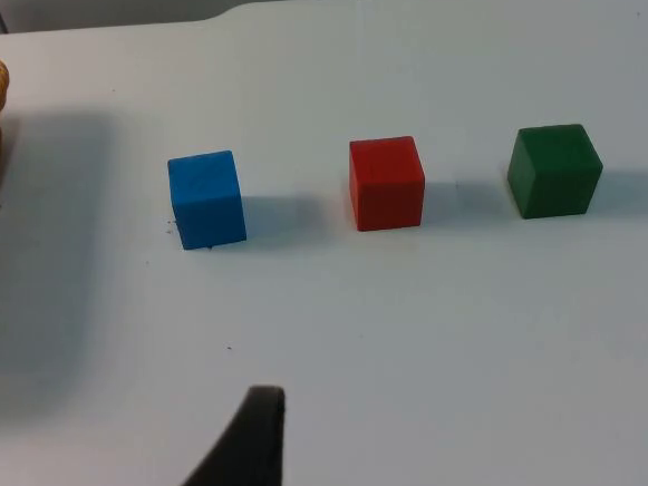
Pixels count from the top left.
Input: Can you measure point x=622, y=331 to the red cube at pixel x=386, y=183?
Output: About 0.188 m.
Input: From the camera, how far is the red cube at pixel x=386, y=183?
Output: About 0.493 m.
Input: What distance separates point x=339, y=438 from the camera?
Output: About 0.416 m.
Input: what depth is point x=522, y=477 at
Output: About 0.397 m.
